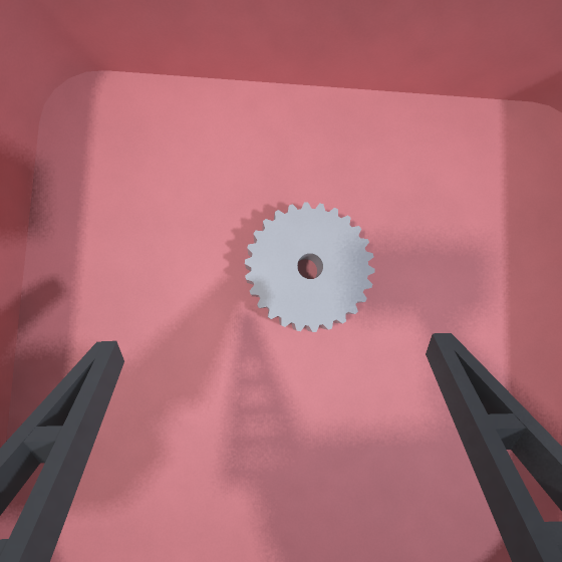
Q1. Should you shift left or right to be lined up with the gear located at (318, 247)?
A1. Right.

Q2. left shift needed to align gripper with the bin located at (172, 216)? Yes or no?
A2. Yes.

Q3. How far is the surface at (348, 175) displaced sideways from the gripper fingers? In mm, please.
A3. Right by 38mm.

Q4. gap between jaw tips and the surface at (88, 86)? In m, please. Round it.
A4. 0.17m.

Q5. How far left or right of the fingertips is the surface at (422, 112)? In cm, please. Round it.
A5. Right by 8cm.

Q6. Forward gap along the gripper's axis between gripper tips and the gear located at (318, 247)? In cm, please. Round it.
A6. 8cm.

